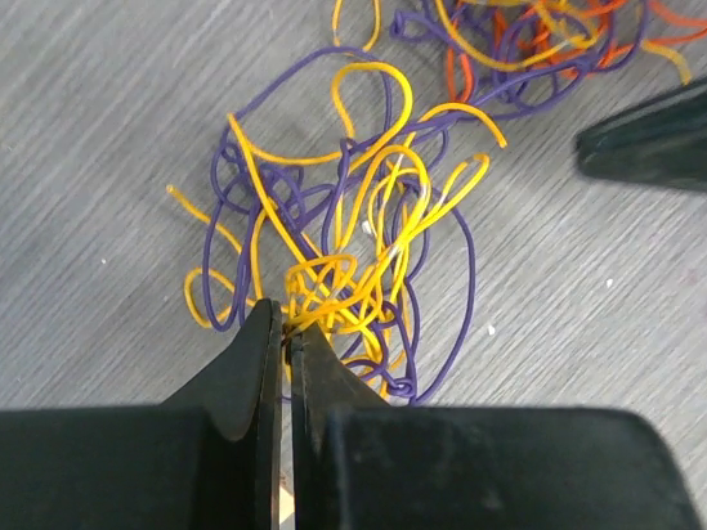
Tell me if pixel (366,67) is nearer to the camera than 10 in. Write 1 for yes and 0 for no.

1

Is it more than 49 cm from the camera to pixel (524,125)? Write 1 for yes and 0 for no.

0

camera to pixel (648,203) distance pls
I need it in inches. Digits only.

8.8

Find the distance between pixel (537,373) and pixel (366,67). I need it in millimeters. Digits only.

133

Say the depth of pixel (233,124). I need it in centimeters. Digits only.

19.2

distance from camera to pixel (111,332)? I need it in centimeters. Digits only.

19.6

